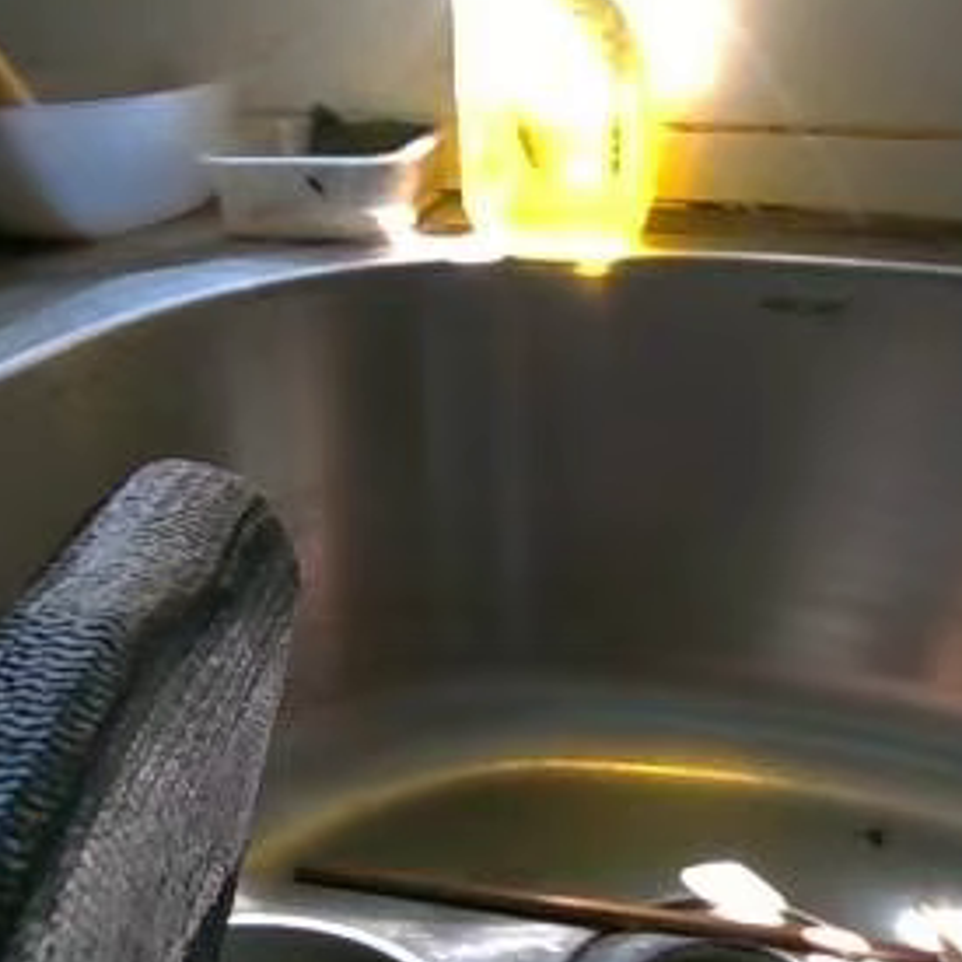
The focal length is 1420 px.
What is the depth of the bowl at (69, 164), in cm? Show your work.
Actual size: about 5.4 cm
Opposite edges: (65, 103), (76, 239)
Size in pixels = sqrt((76 - 65)^2 + (239 - 103)^2) = 136 px
Depth = focal length * actual size / size in pixels = 1420 * 5.4 / 136 = 56.4 cm
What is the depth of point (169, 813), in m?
0.074
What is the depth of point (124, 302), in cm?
48.4
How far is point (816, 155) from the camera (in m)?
0.560
